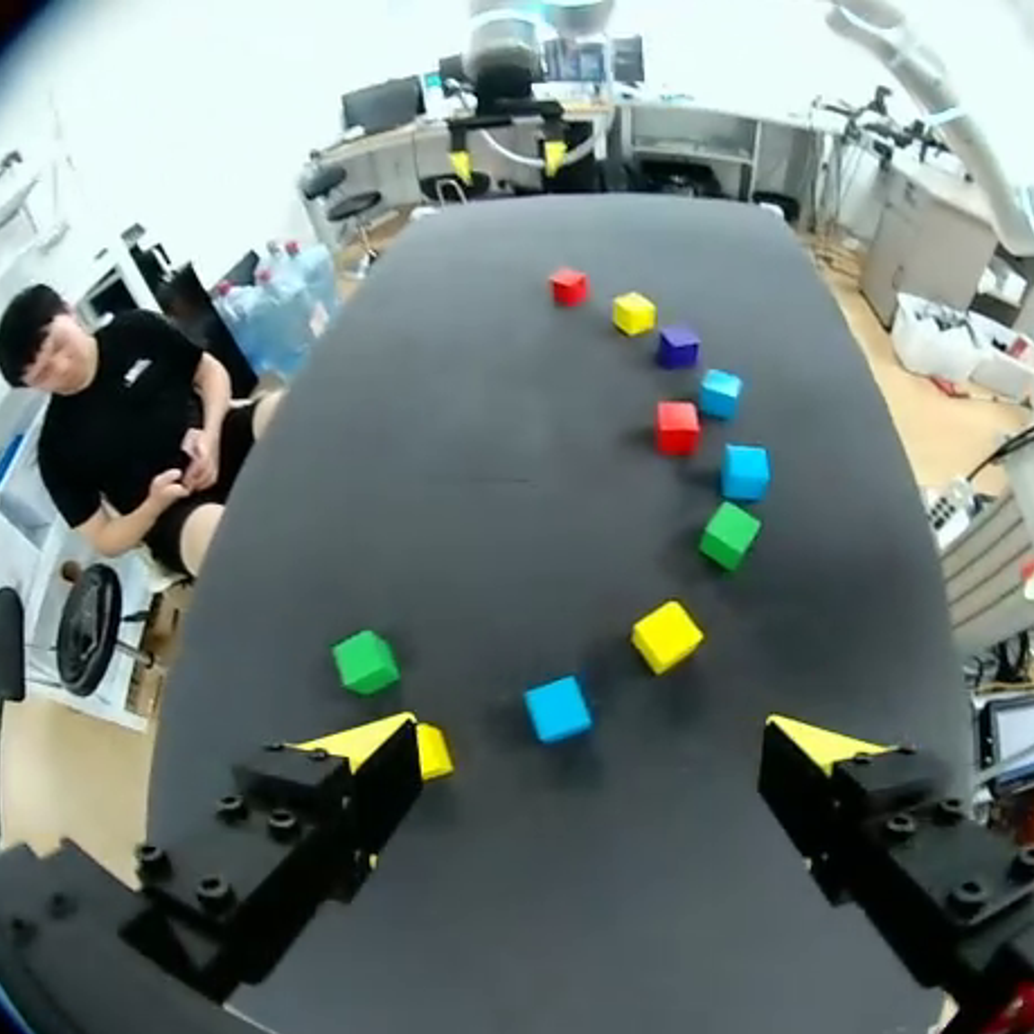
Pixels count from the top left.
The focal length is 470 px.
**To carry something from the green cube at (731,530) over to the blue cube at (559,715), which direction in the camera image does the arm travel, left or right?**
left

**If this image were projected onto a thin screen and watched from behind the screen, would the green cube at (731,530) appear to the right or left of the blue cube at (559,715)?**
left

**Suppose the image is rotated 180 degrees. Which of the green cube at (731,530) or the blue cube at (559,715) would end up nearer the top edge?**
the blue cube

